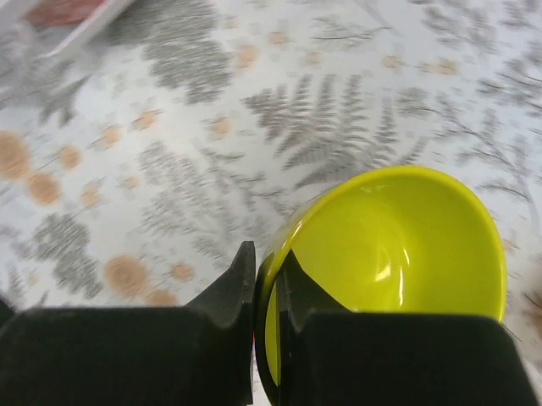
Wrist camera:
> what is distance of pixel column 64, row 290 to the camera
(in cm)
31 cm.
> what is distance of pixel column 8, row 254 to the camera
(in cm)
31 cm.
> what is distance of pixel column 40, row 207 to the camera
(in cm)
30 cm.
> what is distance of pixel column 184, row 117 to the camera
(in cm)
27 cm.
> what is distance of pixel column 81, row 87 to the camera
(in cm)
27 cm.
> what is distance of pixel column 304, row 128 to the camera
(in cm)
26 cm.
